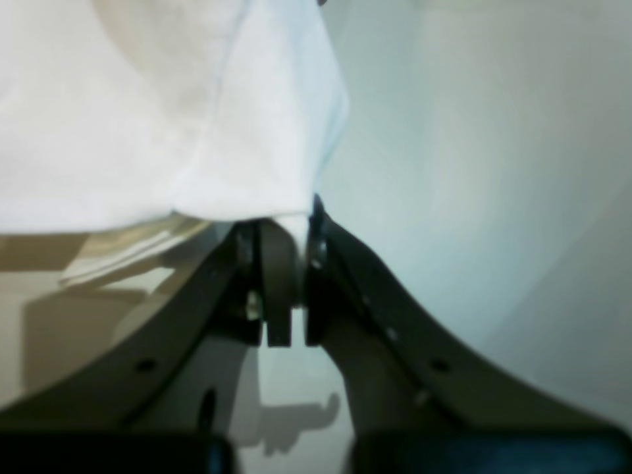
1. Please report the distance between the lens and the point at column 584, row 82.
roughly 25.3 centimetres
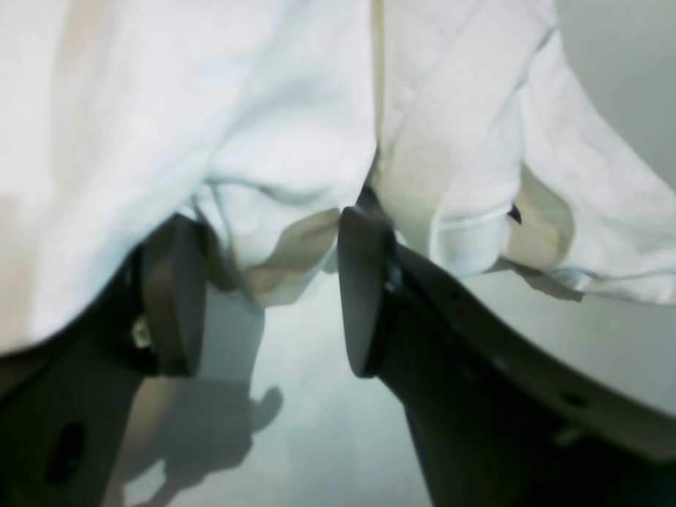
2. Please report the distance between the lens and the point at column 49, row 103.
roughly 8.7 centimetres
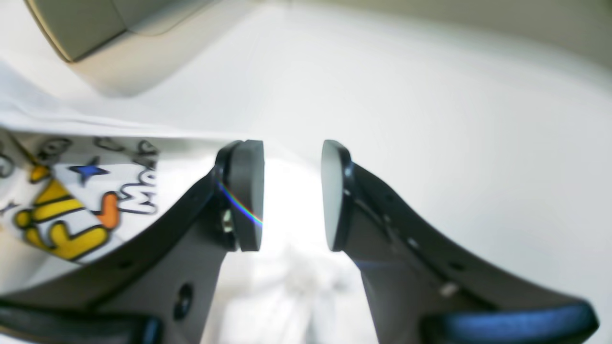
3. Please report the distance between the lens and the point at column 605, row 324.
roughly 15.4 centimetres
